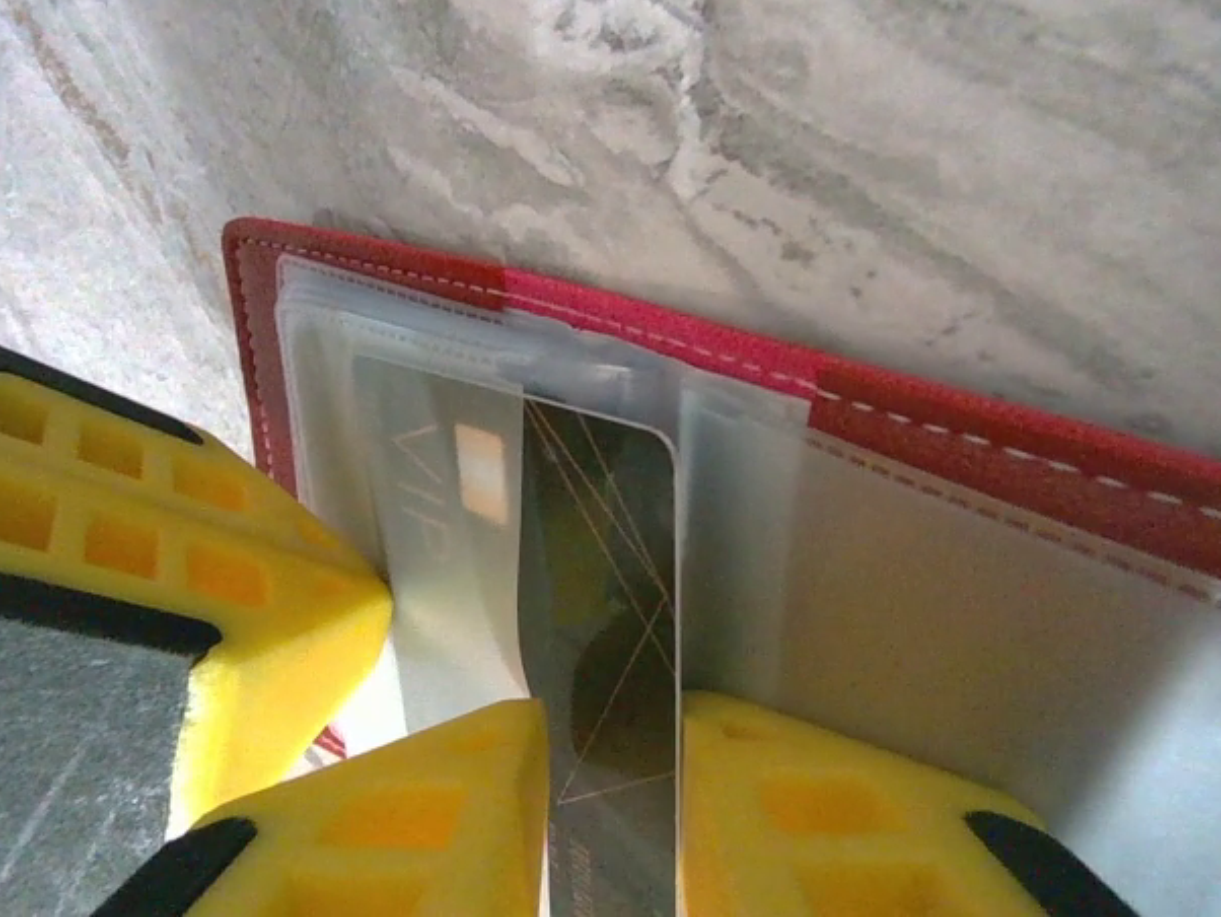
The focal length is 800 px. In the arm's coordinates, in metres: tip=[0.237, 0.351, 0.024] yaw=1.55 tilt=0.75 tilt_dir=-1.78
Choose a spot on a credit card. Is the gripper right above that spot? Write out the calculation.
Credit card: at (599, 532)
Where the gripper would land: (609, 731)
Error right in the image ≈ -0.001 m
Error up in the image ≈ 0.026 m
Image right, in the arm's axes = (cos(yaw), sin(yaw)) = (cos(1.55), sin(1.55)) = (0.021, 1.000)
Image up, in the arm's axes = (-sin(yaw), cos(yaw)) = (-1.000, 0.021)
Move = error right × image right + error up × image up = -0.001 × (0.021, 1.000) + 0.026 × (-1.000, 0.021) = (-0.026, 0.000) m
New position = tip + move = (0.237, 0.351) + (-0.026, 0.000) = (0.211, 0.351) m
Length of the move = √((-0.026)² + 0.000²) = 0.026 m
Lined up (within 0.02 m)? 0.026 ≥ 0.02, so no
